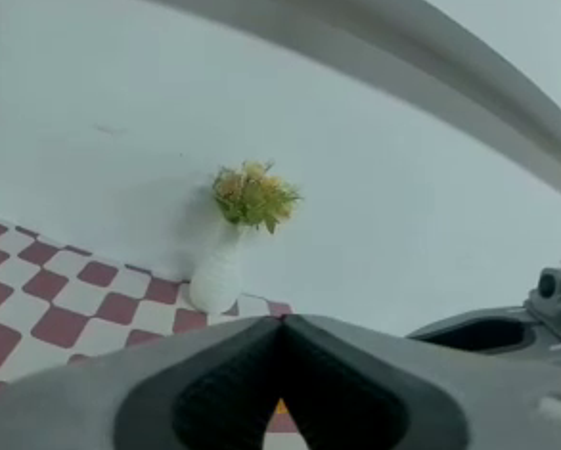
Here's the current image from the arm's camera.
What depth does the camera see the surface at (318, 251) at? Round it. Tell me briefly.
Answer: The surface at (318, 251) sits 0.72 metres from the camera.
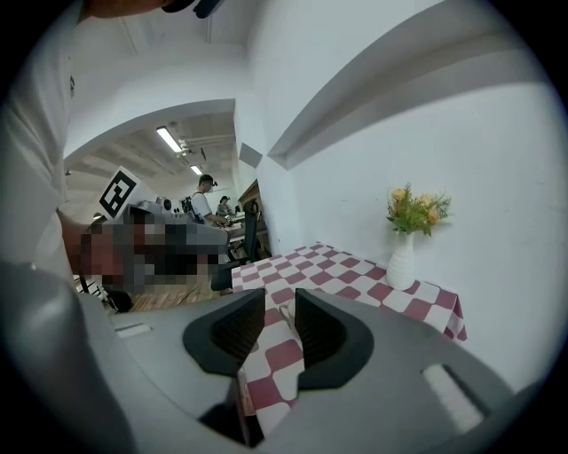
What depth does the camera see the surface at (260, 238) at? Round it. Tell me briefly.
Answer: The surface at (260, 238) sits 3.01 metres from the camera.
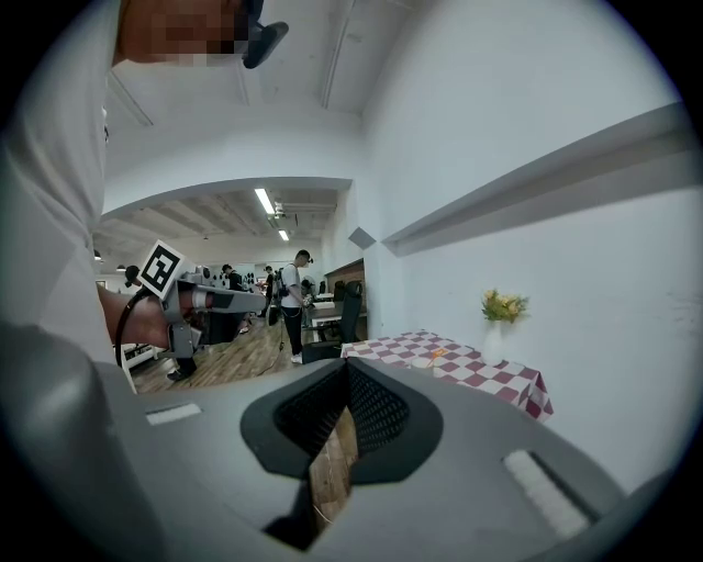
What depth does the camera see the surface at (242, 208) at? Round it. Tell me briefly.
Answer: The surface at (242, 208) sits 3.97 metres from the camera.
